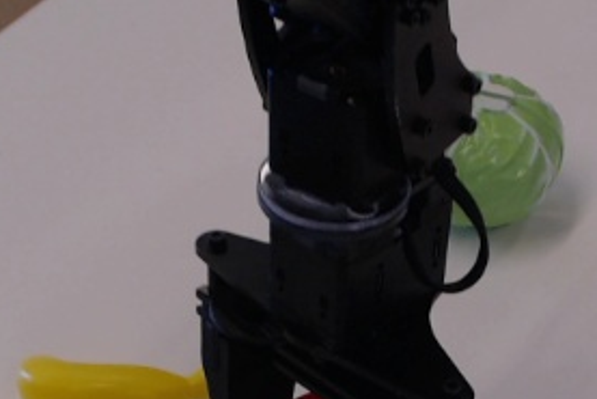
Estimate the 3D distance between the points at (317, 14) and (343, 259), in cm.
7.6
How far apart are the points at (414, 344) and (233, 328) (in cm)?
6.0
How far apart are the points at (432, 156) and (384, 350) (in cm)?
5.8
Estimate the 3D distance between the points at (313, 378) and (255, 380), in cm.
3.4
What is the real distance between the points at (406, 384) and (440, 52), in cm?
9.0
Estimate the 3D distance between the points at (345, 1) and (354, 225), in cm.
6.4
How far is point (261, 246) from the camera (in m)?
0.39
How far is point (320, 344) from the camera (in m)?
0.36
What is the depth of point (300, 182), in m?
0.33
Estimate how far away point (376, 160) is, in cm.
32.5
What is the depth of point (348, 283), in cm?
34.4
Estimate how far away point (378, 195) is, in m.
0.33
